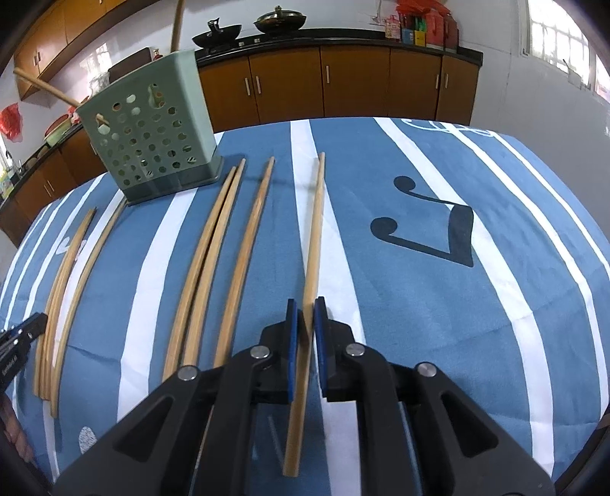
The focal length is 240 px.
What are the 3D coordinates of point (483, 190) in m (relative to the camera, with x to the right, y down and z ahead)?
(0.194, -0.063, 0.192)

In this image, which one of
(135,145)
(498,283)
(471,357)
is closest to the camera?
(471,357)

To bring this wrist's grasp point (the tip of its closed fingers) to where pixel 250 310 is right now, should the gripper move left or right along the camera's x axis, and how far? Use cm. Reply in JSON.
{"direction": "left", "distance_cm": 3.2}

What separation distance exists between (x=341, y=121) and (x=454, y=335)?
311 mm

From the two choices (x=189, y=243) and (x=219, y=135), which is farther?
(x=219, y=135)

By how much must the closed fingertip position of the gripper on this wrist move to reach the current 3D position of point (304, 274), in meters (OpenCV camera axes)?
(-0.001, -0.021, 0.016)

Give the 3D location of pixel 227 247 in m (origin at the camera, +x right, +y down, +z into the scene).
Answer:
(-0.056, -0.001, 0.165)

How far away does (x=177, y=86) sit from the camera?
0.455 feet

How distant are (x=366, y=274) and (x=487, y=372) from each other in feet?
0.331

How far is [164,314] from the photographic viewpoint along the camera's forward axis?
13.2 cm

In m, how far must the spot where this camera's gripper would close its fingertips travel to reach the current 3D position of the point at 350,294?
0.028

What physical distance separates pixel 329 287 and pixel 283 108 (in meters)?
1.299

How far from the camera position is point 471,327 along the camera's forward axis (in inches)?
4.30

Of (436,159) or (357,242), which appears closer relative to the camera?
(357,242)

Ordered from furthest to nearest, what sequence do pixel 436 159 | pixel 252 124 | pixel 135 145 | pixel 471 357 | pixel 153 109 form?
pixel 252 124
pixel 436 159
pixel 135 145
pixel 153 109
pixel 471 357

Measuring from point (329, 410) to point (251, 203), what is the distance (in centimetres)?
16.6

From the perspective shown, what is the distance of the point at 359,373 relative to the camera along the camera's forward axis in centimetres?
6.7

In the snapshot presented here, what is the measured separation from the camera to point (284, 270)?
149mm

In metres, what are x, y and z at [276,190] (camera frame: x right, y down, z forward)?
(-0.025, -0.052, 0.205)

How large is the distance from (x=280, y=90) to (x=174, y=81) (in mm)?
1172

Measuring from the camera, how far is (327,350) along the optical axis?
3.12 inches

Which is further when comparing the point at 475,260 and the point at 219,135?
the point at 219,135

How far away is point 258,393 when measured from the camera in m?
0.063

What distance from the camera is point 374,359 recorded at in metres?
0.071

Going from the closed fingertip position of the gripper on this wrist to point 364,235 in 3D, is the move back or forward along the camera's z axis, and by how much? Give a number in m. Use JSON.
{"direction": "forward", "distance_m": 0.033}

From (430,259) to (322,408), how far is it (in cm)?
11.5

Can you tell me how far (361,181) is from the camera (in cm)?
20.5
